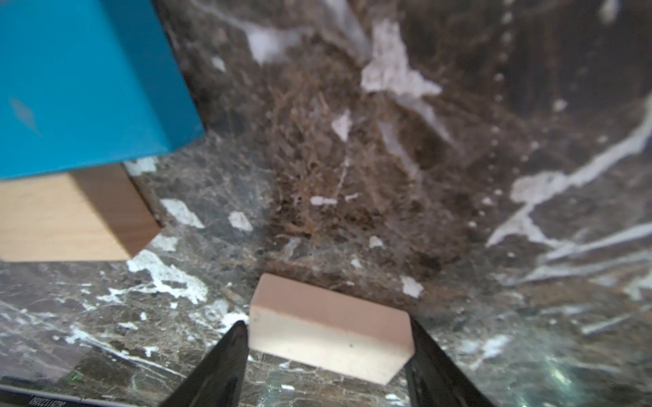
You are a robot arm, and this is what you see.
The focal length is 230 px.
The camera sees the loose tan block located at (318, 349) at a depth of 9 cm.
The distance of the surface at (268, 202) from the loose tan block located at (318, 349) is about 6 cm.
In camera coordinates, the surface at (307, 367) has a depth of 13 cm.
